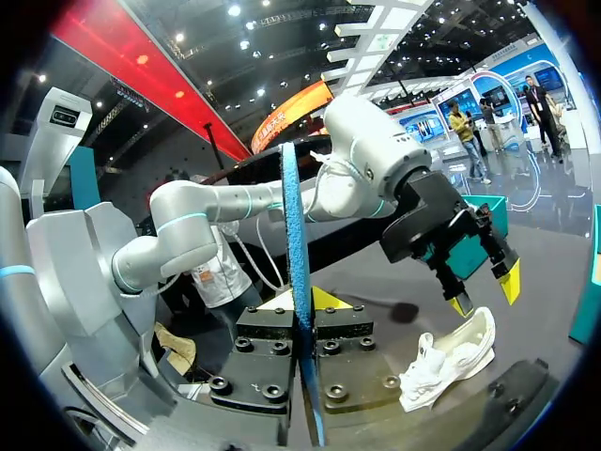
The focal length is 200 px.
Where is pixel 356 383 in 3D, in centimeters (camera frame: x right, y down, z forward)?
(1.7, 5.5, 4.7)

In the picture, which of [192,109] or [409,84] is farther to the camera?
[409,84]

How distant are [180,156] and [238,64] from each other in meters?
3.203

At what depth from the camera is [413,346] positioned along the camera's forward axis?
33.6cm

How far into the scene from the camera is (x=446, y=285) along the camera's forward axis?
204mm

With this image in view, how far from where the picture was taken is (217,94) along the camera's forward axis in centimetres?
456.4

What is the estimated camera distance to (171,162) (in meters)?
4.983

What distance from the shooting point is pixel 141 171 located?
4.606 meters

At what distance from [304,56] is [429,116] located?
474.5 centimetres

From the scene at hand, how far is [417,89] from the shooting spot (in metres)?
5.625

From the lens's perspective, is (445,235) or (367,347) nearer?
(367,347)

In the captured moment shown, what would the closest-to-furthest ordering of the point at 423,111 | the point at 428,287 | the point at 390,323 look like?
the point at 390,323
the point at 428,287
the point at 423,111

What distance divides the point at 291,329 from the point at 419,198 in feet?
0.592

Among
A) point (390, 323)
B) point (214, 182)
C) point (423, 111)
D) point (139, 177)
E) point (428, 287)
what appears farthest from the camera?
point (423, 111)

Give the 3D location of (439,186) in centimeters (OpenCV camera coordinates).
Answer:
(15.1, -3.3, 18.4)

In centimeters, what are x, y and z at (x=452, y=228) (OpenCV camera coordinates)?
(15.4, 1.3, 16.6)

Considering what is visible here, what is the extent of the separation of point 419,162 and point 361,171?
86 mm

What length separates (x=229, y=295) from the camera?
123.2cm

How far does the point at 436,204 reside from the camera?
0.174 meters

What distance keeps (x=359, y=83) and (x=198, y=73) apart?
5.171 metres

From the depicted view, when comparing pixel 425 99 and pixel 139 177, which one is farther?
pixel 425 99

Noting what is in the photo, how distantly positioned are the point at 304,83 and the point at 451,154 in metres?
5.157

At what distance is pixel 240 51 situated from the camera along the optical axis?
3.465 metres
